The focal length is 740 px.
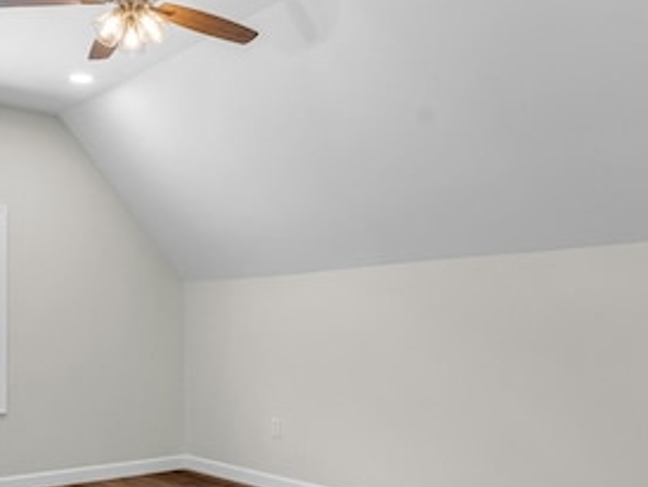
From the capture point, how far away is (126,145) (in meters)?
5.22

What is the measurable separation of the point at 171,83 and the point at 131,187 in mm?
1291

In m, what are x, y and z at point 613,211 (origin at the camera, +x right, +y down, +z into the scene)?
(1.29, -0.12, 3.71)

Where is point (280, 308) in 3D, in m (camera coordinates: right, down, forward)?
(-0.33, 0.48, 5.30)

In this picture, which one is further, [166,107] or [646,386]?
[166,107]

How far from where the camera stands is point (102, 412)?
5.36 meters

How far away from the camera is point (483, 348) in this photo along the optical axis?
13.8 ft

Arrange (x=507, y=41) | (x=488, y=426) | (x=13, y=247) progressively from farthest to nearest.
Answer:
(x=13, y=247) > (x=488, y=426) > (x=507, y=41)

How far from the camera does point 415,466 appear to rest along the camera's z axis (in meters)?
4.38

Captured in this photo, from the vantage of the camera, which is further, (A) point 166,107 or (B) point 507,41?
(A) point 166,107

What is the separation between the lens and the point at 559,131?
11.7 feet

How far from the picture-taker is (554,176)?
373 centimetres

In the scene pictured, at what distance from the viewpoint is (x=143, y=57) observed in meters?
4.37

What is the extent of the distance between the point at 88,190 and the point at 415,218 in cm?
259

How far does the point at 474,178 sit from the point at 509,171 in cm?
19

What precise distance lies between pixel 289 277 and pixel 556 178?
6.83 ft

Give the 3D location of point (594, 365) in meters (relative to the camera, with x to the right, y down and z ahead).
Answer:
(1.28, 0.61, 3.80)

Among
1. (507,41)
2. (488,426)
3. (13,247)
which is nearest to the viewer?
(507,41)

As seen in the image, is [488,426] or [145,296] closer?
[488,426]

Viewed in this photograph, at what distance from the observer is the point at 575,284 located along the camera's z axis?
12.9ft

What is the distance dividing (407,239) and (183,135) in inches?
62.4

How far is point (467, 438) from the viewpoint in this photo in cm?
419

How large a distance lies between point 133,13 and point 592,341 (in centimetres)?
262
